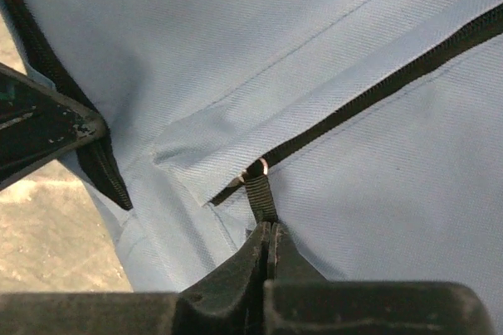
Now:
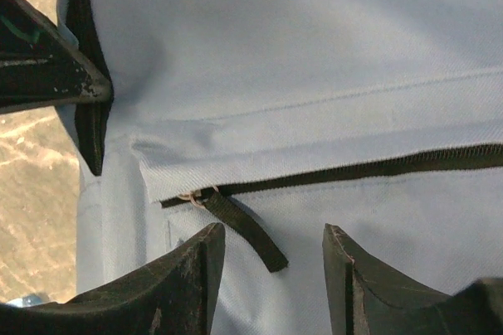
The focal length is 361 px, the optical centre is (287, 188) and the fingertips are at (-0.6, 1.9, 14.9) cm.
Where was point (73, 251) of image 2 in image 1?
[89, 272]
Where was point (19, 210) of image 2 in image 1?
[16, 253]
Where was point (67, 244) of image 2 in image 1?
[79, 266]
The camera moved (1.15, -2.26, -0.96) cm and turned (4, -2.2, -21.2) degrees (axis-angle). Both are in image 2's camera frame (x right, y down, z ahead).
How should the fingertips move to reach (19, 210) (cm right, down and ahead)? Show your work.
Match in image 1: (16, 253)
Lens distortion: small
Without the rotation = (16, 253) rotated by (-4, 2.2, 21.2) degrees = (26, 178)
Disparity in y = 178 - 210 = -32 px
Pixels from centre = 178 - 188 = -10 px
Depth = (focal length * move down - pixels from centre * move ahead) / disparity = (361 * (-2.26) - (-10) * (-0.96)) / (-32) = (-815.86 - 9.6) / (-32) = -825.46 / (-32) = 25.8 cm
Right of the camera ~ -19.4 cm
Down from the camera ~ 1.6 cm
From the fingertips = (right, down, depth) - fingertips = (-19.4, 1.6, 25.8) - (-0.6, 1.9, 14.9) = (-18.8, -0.3, 10.9) cm
Between the fingers? no
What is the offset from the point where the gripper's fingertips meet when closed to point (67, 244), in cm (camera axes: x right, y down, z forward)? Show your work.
Match in image 1: (79, 266)
Lens distortion: small
Without the rotation = (79, 266) rotated by (-4, 2.2, 21.2) degrees = (77, 213)
Disparity in y = 213 - 244 = -31 px
Pixels from centre = 213 - 188 = 25 px
Depth = (focal length * move down - pixels from centre * move ahead) / disparity = (361 * (-2.26) - 25 * (-0.96)) / (-31) = (-815.86 - (-24)) / (-31) = -791.86 / (-31) = 25.5 cm
Right of the camera ~ -15.7 cm
Down from the camera ~ 4.0 cm
From the fingertips = (right, down, depth) - fingertips = (-15.7, 4.0, 25.5) - (-0.6, 1.9, 14.9) = (-15.1, 2.1, 10.6) cm
Between the fingers? no
